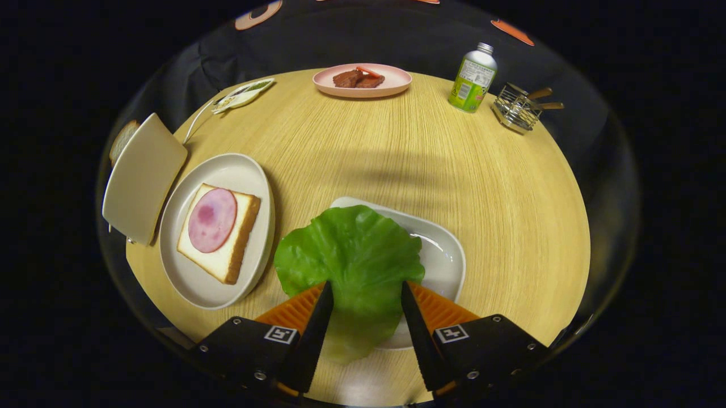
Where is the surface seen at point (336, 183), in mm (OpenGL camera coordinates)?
(-34, 34, -194)

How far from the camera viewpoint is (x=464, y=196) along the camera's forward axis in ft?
0.62

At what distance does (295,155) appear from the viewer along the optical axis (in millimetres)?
212

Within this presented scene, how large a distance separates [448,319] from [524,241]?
0.17m

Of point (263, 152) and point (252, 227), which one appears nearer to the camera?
point (252, 227)

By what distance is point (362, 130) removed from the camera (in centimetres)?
23.1

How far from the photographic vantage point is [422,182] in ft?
0.64

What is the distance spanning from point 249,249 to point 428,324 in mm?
172

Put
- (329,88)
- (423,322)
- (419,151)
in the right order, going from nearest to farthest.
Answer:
(423,322) → (419,151) → (329,88)

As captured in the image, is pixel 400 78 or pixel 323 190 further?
pixel 400 78

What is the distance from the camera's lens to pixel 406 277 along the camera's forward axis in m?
0.14

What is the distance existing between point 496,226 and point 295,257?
0.675 feet

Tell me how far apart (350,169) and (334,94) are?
0.19m

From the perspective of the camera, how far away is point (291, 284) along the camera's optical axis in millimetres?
131

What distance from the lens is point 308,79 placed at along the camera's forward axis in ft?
1.08

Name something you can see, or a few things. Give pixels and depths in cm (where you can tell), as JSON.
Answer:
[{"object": "white plate", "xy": [187, 272]}, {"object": "counter", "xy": [397, 153], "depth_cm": 21.2}, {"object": "leafy greens", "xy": [351, 258], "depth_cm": 13.2}, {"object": "bottle", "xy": [472, 79]}, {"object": "toaster", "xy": [142, 175]}, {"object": "wire rack", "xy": [516, 107]}]

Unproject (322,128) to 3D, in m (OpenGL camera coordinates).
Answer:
(-0.065, 0.133, -0.232)

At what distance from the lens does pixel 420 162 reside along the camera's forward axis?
0.21 meters
